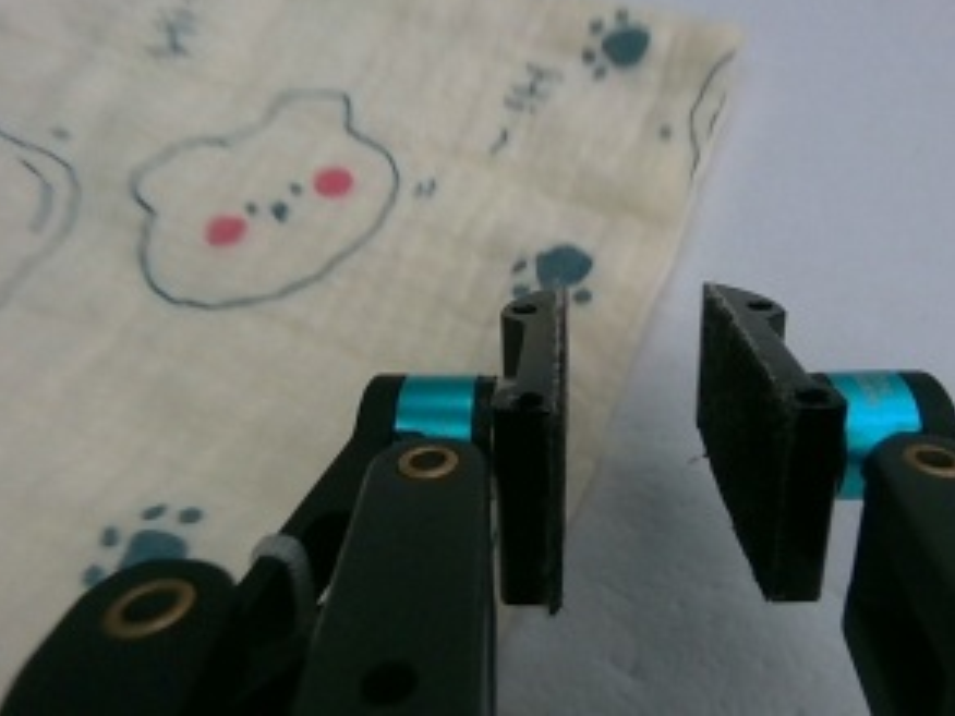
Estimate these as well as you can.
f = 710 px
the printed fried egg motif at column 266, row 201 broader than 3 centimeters yes
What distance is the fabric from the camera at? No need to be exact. 15 centimeters
